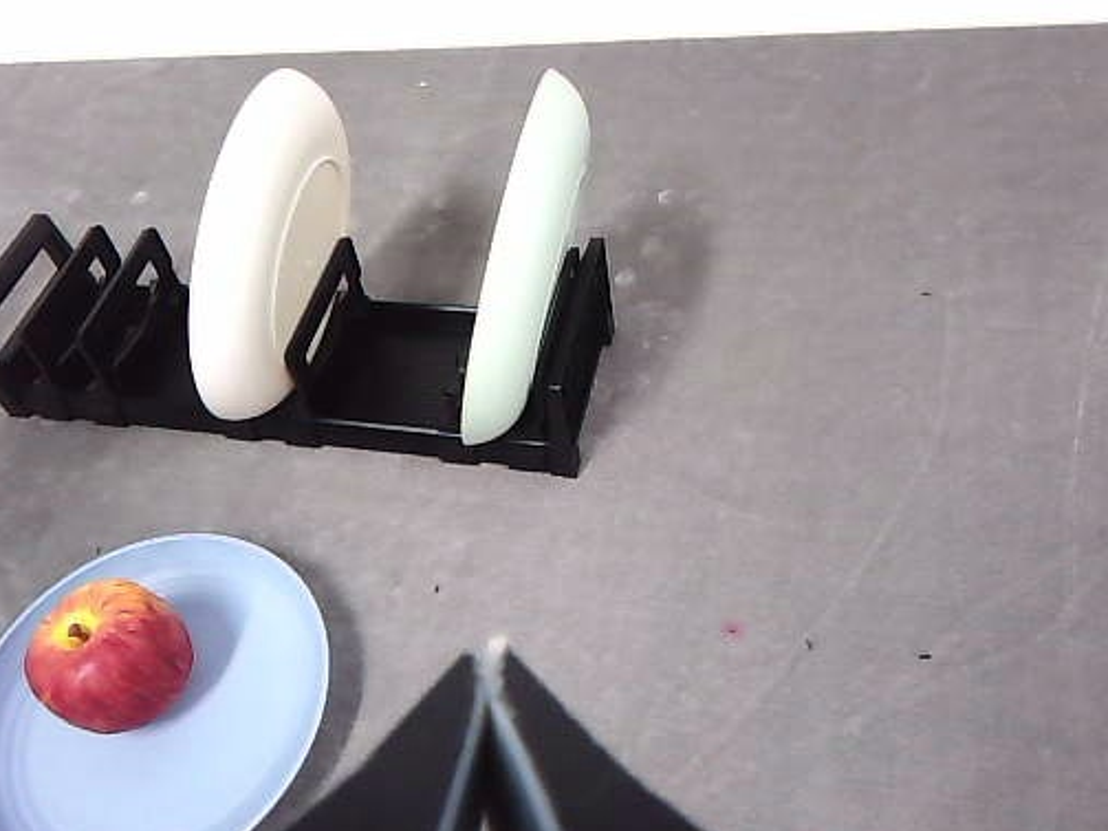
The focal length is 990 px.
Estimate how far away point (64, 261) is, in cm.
70.9
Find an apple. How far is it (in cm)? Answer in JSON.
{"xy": [109, 660], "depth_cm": 47.5}
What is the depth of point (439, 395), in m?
0.619
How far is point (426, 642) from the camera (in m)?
0.535
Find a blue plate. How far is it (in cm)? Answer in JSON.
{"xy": [168, 792], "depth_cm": 49.9}
